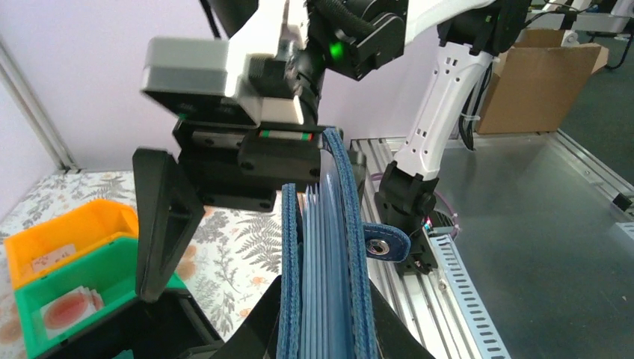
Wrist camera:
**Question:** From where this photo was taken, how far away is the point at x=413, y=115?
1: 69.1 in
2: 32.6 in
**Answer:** 2

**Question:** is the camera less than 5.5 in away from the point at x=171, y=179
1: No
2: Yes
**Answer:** 1

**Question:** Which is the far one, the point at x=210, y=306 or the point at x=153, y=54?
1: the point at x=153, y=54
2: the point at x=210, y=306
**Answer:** 2

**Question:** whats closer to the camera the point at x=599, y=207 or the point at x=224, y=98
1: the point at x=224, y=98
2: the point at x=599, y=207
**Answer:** 1

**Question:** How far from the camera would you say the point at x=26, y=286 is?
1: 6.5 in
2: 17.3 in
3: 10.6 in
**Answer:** 2

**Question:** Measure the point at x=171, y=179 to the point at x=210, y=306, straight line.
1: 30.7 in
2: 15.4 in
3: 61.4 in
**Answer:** 2

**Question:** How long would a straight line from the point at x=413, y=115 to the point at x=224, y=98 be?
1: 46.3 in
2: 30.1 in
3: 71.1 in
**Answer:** 2

